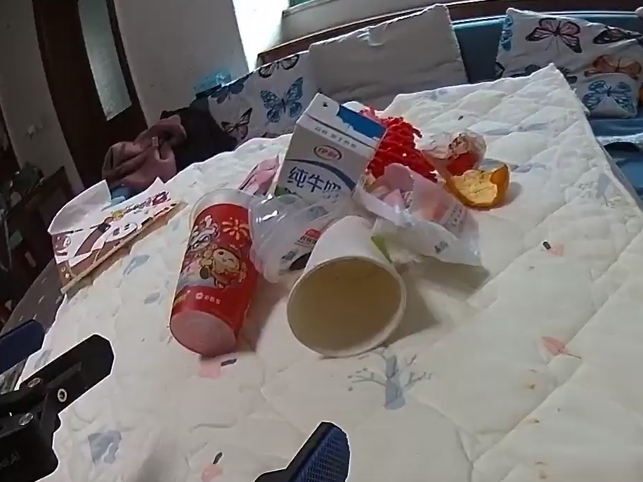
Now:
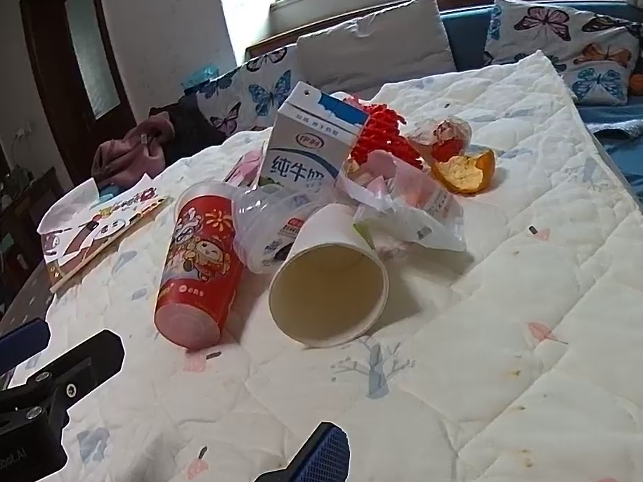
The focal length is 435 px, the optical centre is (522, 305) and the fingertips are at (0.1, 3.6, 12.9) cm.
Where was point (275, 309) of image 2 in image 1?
[293, 318]
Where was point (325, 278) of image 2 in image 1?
[342, 288]
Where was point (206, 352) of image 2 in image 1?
[221, 358]
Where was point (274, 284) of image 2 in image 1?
[292, 295]
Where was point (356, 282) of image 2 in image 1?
[373, 294]
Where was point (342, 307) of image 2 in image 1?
[359, 318]
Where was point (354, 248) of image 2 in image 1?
[372, 261]
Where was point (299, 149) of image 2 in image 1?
[316, 160]
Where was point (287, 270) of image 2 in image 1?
[305, 281]
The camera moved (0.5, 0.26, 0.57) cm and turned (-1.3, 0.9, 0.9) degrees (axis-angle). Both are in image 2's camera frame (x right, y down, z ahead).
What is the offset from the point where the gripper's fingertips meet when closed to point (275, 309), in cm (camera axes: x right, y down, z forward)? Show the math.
Match in image 1: (293, 318)
Lens distortion: too large to triangulate
Estimated depth ≈ 22.4 cm
Right of the camera ≈ -14.4 cm
Down from the camera ≈ 0.2 cm
From the fingertips = (right, down, depth) - fingertips = (-14.4, 0.2, 22.4) - (0.1, 3.6, 12.9) = (-14.5, -3.4, 9.5) cm
Between the fingers? no
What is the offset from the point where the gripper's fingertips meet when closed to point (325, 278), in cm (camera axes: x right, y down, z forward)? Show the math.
Match in image 1: (342, 288)
Lens distortion: too large to triangulate
Estimated depth ≈ 24.6 cm
Right of the camera ≈ -12.1 cm
Down from the camera ≈ -1.7 cm
From the fingertips = (right, down, depth) - fingertips = (-12.1, -1.7, 24.6) - (0.1, 3.6, 12.9) = (-12.2, -5.3, 11.7) cm
Between the fingers? no
